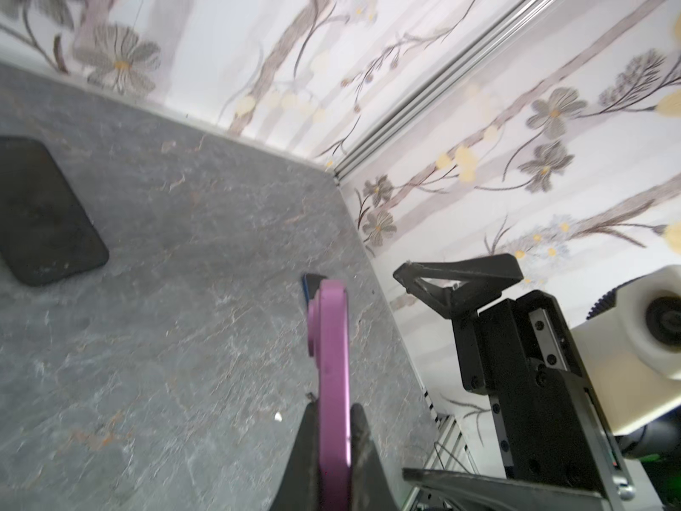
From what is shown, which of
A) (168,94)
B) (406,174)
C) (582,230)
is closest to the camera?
(168,94)

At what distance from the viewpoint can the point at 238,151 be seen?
22.42 inches

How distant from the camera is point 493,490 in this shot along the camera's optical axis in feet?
0.387

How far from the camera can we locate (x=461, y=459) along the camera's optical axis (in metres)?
0.700

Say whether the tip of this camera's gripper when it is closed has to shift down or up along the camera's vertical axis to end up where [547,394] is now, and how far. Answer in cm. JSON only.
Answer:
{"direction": "down", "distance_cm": 2.0}

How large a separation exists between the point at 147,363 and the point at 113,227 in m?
0.157

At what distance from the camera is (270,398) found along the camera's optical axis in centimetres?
39.5

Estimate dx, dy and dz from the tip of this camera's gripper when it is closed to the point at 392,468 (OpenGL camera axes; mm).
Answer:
(95, -307, -423)

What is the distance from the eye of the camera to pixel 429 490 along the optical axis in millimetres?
122

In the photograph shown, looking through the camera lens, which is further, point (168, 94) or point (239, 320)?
point (168, 94)

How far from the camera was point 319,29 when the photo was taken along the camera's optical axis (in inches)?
20.03

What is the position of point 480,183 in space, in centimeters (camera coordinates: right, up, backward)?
(34.6, 16.7, -71.1)

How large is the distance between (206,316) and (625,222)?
2.543 feet

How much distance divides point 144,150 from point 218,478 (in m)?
0.414

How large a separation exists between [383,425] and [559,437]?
1.497ft

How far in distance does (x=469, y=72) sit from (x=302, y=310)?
67.8cm

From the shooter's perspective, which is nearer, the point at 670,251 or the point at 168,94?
the point at 168,94

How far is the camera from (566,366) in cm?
16.5

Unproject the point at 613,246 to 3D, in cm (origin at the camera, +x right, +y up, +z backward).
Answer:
(54.7, 1.7, -58.1)

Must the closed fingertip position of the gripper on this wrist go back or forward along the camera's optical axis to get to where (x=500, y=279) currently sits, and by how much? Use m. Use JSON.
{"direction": "forward", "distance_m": 0.091}

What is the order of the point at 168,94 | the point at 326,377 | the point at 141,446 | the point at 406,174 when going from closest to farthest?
1. the point at 326,377
2. the point at 141,446
3. the point at 168,94
4. the point at 406,174

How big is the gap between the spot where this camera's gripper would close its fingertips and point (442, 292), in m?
0.149

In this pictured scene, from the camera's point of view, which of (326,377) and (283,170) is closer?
(326,377)

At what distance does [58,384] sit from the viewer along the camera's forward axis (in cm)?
24.9

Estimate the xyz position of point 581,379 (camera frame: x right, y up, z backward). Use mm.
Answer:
(128, -62, -155)

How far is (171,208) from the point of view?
1.325 ft

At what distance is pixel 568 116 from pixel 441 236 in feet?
1.157
